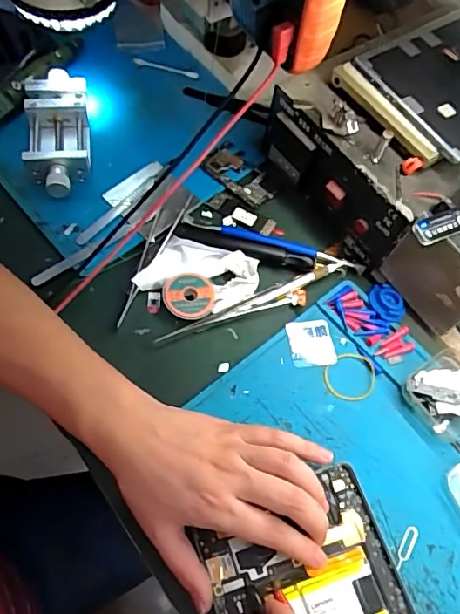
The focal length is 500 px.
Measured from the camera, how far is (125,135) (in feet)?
1.691

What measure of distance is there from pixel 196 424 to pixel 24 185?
28.3cm

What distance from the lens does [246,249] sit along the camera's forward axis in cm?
45.0

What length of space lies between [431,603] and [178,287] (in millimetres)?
302

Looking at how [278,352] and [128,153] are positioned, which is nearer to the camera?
[278,352]

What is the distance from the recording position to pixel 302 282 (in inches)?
17.59

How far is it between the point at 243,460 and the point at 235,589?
0.088 metres

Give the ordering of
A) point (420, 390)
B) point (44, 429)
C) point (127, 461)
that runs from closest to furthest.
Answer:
point (127, 461)
point (420, 390)
point (44, 429)

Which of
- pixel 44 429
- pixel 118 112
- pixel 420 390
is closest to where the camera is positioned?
pixel 420 390

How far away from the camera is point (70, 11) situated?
38.9 centimetres

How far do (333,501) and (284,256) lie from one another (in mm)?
211

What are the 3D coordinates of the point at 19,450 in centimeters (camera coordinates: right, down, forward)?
(-47.5, 32.3, 108.3)

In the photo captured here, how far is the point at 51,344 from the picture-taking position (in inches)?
13.83

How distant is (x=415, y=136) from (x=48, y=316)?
30.9cm

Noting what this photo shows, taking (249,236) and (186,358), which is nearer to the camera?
(186,358)

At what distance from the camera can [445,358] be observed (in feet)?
1.369

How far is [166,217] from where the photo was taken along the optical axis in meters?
0.475

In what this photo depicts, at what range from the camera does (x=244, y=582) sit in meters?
0.327

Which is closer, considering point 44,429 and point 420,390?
point 420,390

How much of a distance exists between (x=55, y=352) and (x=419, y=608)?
12.25 inches

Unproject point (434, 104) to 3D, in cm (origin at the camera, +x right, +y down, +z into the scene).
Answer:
(15.9, -15.7, 41.4)

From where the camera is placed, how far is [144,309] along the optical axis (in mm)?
428

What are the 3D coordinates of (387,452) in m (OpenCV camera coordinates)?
(0.122, 0.113, 0.387)
